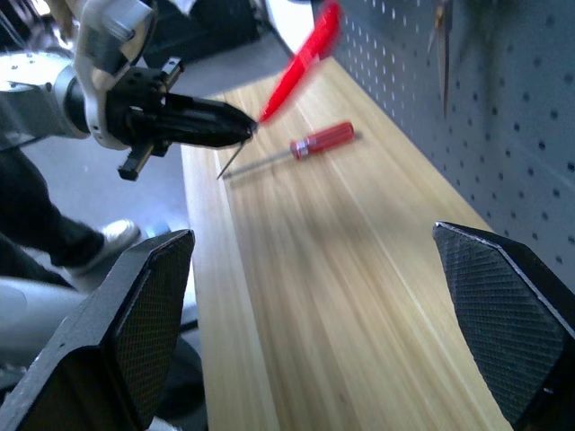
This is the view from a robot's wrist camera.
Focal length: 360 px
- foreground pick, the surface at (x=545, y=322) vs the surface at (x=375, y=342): the surface at (x=545, y=322)
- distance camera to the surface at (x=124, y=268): 2.9 in
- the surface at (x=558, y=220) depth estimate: 9.6 in
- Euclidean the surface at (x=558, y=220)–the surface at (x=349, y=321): 6.6 in
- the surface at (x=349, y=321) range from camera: 11.6 in
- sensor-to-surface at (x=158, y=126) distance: 11.0 in
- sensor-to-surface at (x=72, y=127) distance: 11.6 in
